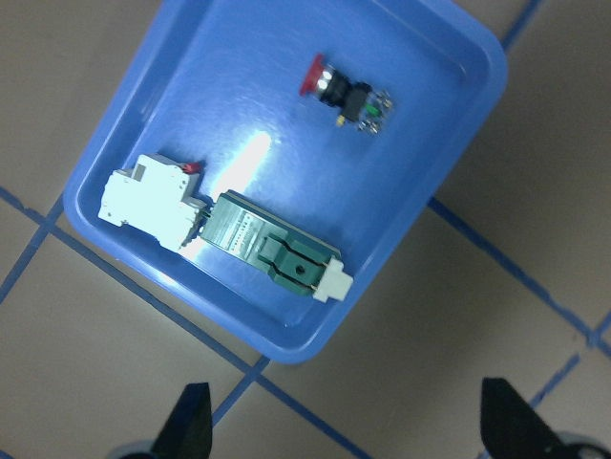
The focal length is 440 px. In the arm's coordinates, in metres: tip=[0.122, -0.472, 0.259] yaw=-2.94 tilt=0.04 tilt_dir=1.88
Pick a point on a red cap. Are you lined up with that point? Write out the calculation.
Red cap: at (308, 86)
Where the gripper would land: (323, 259)
Offset right in the image ≈ -0.008 m
Offset up in the image ≈ 0.144 m
Image right, in the arm's axes = (cos(yaw), sin(yaw)) = (cos(-2.94), sin(-2.94)) = (-0.980, -0.200)
Image up, in the arm's axes = (-sin(yaw), cos(yaw)) = (0.200, -0.980)
Move = offset right × image right + offset up × image up = -0.008 × (-0.980, -0.200) + 0.144 × (0.200, -0.980) = (0.037, -0.140) m
Target = tip + move = (0.122, -0.472) + (0.037, -0.140) = (0.159, -0.612) m
Distance to move = √(0.037² + (-0.140)²) = 0.145 m
Lined up (within 0.02 m)? 0.145 ≥ 0.02, so no
